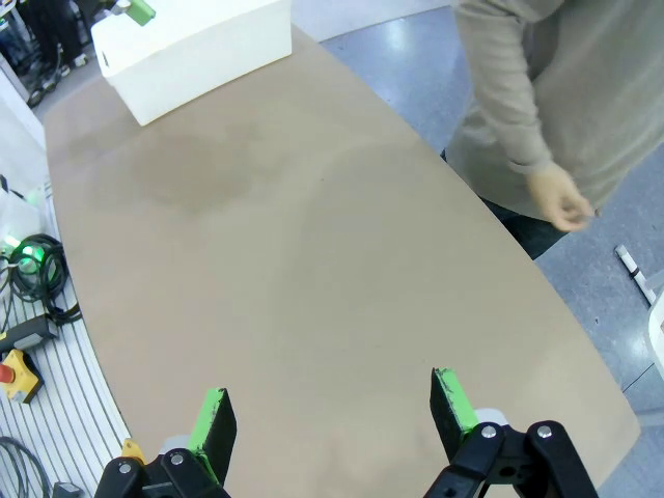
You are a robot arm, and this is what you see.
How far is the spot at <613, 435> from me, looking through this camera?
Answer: 33.7 cm.
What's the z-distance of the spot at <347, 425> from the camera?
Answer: 41.3 cm.
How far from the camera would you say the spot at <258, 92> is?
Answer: 61.8 cm.
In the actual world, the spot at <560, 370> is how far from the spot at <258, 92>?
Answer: 63.2 cm.
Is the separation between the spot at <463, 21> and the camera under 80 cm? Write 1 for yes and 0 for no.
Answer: 1
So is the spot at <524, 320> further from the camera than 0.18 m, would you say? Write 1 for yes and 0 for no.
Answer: 1
